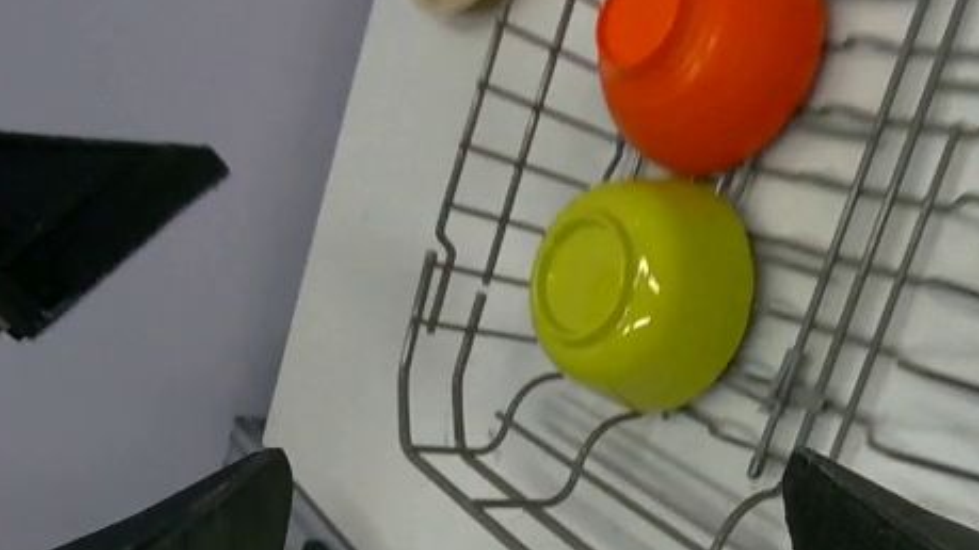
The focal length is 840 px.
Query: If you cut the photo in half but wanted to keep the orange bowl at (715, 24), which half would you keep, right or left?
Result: Right
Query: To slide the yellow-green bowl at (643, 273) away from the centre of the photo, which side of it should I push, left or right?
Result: Left
